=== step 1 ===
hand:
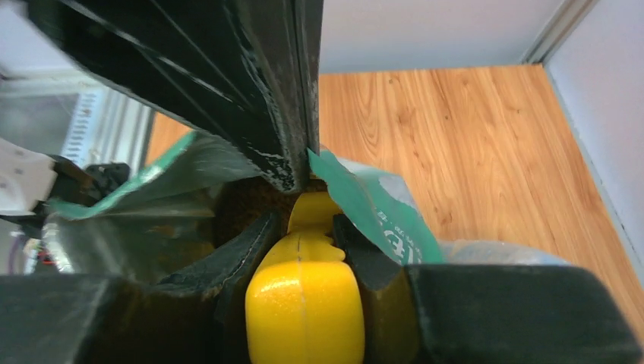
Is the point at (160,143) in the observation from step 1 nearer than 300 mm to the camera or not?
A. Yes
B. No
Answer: B
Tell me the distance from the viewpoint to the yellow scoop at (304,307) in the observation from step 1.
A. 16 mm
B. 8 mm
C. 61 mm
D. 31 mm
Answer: C
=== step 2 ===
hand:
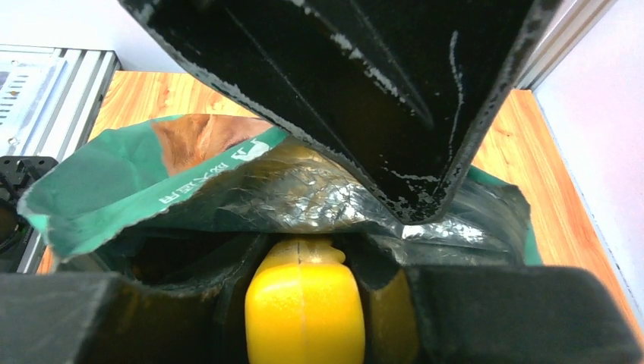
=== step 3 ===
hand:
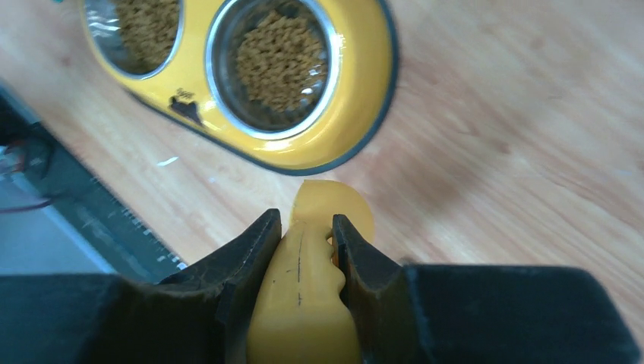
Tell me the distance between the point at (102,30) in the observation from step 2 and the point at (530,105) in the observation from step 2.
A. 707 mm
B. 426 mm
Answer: A
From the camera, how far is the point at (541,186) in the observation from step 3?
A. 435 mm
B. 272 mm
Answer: B
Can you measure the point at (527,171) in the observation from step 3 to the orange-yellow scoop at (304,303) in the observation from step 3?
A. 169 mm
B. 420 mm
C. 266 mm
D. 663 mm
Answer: C
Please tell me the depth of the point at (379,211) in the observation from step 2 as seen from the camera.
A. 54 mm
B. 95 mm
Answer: B
